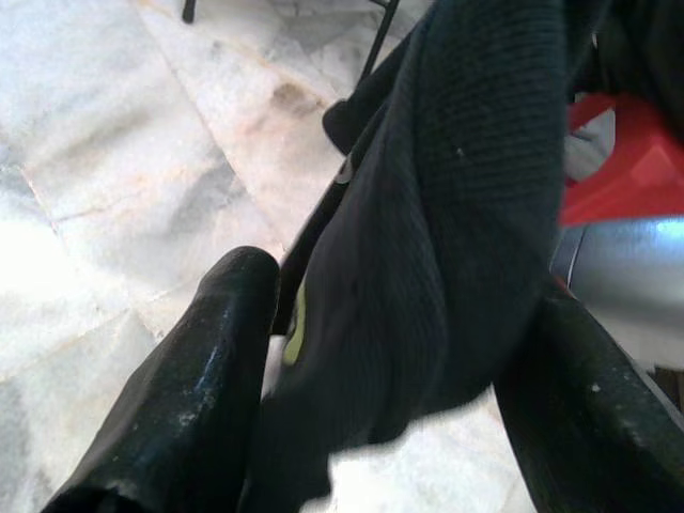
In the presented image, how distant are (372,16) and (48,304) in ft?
3.212

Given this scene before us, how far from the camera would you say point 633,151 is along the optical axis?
1.867ft

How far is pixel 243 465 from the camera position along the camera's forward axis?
6.6cm

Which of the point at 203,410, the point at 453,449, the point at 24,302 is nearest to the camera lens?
the point at 203,410

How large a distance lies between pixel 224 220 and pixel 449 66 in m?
0.741

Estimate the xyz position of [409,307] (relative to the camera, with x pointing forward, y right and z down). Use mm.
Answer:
(58, 9, 6)

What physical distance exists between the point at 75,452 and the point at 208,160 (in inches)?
20.04

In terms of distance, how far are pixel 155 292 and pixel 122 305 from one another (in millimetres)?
51

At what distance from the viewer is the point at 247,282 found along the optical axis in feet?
0.259

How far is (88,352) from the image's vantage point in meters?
0.618

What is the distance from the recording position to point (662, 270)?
0.800 feet

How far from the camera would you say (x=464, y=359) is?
0.205 feet

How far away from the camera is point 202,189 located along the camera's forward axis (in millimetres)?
769

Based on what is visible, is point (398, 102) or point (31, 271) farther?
point (31, 271)

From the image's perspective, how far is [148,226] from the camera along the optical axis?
713 mm

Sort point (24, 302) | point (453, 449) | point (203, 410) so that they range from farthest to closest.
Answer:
1. point (453, 449)
2. point (24, 302)
3. point (203, 410)

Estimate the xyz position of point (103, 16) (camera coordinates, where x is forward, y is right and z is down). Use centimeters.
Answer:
(83.4, -46.8, -48.7)

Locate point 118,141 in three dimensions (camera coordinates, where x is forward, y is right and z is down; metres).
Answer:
(0.749, -0.393, -0.214)

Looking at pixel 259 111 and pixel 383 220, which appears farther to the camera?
pixel 259 111

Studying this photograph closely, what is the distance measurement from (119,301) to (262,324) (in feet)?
2.191

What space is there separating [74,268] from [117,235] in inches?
3.15

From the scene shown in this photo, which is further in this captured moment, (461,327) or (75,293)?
(75,293)

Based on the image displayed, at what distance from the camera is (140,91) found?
0.800m
